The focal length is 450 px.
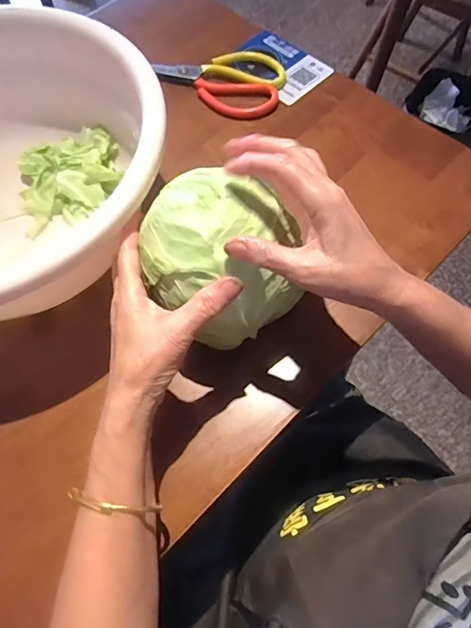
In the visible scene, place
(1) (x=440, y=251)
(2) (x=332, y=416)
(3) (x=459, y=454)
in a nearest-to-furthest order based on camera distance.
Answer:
1. (1) (x=440, y=251)
2. (2) (x=332, y=416)
3. (3) (x=459, y=454)

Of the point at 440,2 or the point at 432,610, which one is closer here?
the point at 432,610

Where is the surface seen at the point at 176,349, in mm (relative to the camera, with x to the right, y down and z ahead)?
(-41, 24, 312)

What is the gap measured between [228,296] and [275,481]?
0.339 m

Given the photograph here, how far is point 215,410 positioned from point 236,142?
0.227 meters

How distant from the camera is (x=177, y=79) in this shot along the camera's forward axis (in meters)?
0.572

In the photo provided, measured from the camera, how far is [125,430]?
306mm

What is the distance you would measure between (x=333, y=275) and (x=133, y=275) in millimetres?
149

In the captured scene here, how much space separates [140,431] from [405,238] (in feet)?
1.080

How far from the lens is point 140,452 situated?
31.4 centimetres

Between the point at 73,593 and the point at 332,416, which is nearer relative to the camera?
the point at 73,593

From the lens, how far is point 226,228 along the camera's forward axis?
0.324 m

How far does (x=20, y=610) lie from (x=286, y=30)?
2.164 metres

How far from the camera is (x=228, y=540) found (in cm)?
52.5

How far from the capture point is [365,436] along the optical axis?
560mm

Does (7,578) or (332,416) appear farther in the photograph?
(332,416)

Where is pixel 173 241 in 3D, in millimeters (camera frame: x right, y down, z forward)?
(-46, -53, 331)

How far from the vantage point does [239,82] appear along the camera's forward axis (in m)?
0.565

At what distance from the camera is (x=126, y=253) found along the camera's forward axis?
0.346m

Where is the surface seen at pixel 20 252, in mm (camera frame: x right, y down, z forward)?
(-228, -65, 476)

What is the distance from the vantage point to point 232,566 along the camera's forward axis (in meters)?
0.513

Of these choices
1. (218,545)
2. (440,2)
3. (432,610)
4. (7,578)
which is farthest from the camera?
(440,2)

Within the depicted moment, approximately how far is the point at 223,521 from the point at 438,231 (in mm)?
408
